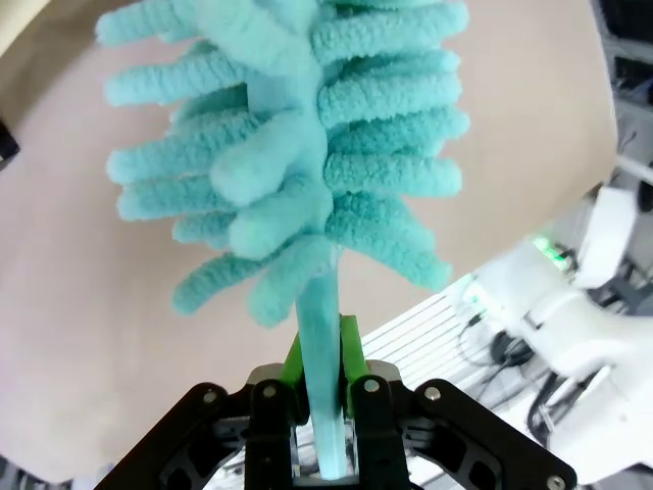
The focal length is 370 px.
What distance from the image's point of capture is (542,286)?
1.580ft

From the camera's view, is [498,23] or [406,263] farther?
[498,23]

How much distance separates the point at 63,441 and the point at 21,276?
344mm

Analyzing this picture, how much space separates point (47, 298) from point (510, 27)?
21.71 inches

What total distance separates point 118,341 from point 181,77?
0.383 m

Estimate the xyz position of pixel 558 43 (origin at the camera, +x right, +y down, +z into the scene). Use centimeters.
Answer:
(24.6, -22.1, 29.5)

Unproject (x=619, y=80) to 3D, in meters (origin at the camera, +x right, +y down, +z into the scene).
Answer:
(1.254, -0.733, 1.105)

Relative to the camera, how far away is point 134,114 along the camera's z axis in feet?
0.848

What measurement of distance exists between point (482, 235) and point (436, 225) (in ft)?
0.218

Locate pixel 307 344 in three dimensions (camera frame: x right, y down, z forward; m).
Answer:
(-0.006, 0.028, 0.108)

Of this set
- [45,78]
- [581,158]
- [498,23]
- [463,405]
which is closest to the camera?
[463,405]

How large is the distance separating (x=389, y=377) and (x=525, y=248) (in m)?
0.537

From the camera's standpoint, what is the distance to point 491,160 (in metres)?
0.352

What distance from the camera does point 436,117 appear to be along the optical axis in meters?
0.089

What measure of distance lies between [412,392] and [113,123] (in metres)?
0.292

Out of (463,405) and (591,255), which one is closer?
(463,405)

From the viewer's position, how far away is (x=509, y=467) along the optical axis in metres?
0.074

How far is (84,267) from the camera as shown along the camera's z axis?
0.313 metres

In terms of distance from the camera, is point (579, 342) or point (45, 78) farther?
point (579, 342)

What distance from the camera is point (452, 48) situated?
0.933ft

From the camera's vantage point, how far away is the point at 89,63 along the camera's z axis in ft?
0.743

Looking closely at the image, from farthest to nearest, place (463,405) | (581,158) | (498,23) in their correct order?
(581,158) → (498,23) → (463,405)

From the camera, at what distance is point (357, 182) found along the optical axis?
0.091 meters
